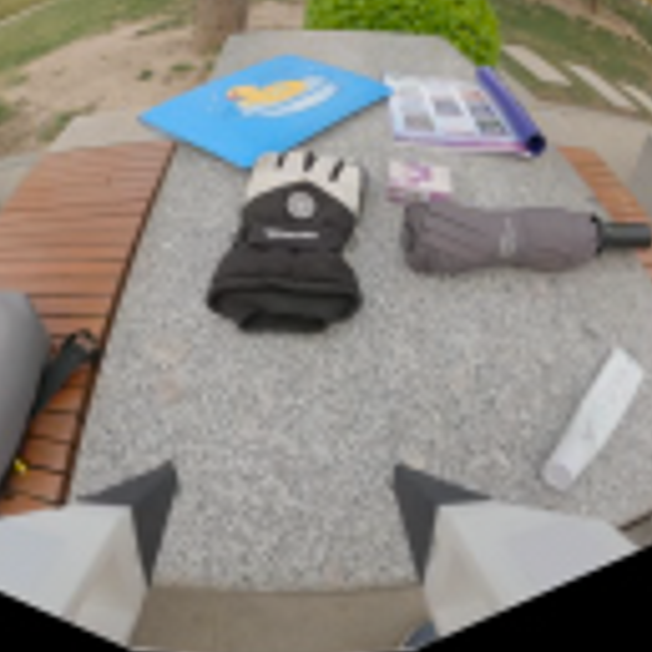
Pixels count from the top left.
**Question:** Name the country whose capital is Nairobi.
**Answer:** Nairobi is the capital of Kenya.

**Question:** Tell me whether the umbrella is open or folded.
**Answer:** The umbrella is folded.

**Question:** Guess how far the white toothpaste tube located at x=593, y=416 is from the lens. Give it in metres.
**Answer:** 0.295 m

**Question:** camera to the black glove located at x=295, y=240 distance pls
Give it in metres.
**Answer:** 0.373 m

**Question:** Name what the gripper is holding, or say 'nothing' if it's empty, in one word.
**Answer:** Nothing

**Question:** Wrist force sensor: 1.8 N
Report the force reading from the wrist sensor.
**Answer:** The wrist force sensor reads 1.8 N.

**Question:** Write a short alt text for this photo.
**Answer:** A robot gripper faces a speckled stone table outdoors, with a glove, an umbrella, a white tube and a flat blue item with a yellow duck on it.

